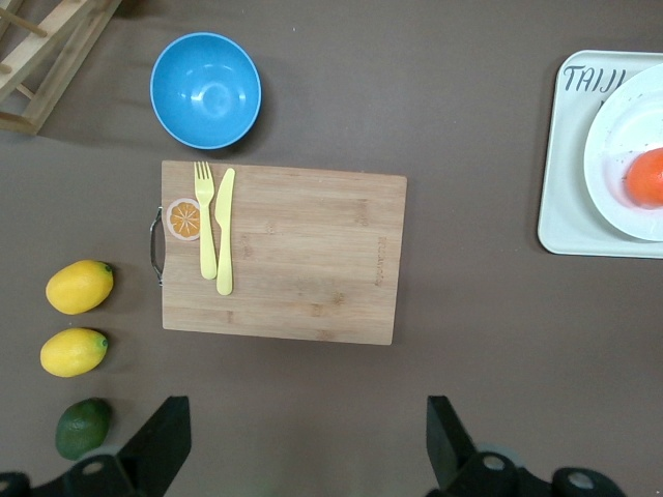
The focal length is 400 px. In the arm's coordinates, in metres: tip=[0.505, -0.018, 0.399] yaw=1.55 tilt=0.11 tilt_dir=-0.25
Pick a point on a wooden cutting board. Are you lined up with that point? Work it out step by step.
Wooden cutting board: pixel (316, 233)
Going straight down, the gripper lands at: (334, 243)
Offset right in the image ≈ -0.024 m
Offset up in the image ≈ 0.013 m
Image right, in the arm's axes = (cos(yaw), sin(yaw)) = (cos(1.55), sin(1.55)) = (0.021, 1.000)
Image up, in the arm's axes = (-sin(yaw), cos(yaw)) = (-1.000, 0.021)
Move = offset right · image right + offset up · image up = -0.024 · (0.021, 1.000) + 0.013 · (-1.000, 0.021) = (-0.014, -0.024) m
New position = tip + move = (0.505, -0.018) + (-0.014, -0.024) = (0.491, -0.042) m
Distance to move = √((-0.014)² + (-0.024)²) = 0.028 m
Lined up (within 0.02 m)? 0.028 ≥ 0.02, so no
